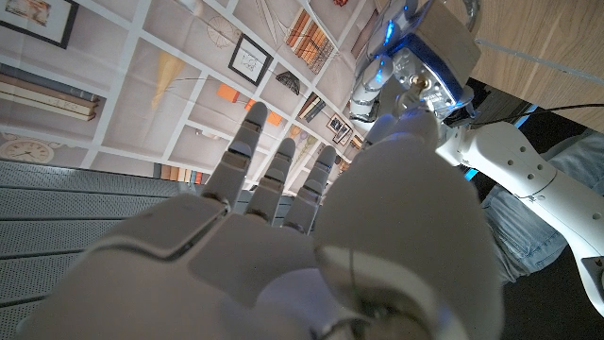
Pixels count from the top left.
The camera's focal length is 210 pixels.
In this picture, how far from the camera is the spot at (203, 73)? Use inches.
Its depth is about 23.2 inches.
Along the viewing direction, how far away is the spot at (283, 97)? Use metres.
The spot at (283, 97) sits about 0.765 metres away.
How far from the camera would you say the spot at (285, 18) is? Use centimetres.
I'd estimate 61.5 centimetres.
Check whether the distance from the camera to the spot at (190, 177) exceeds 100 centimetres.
nope
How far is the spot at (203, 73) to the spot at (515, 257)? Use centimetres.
Around 207.6 centimetres, point to point.
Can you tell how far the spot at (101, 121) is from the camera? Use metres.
The spot at (101, 121) sits about 0.539 metres away.
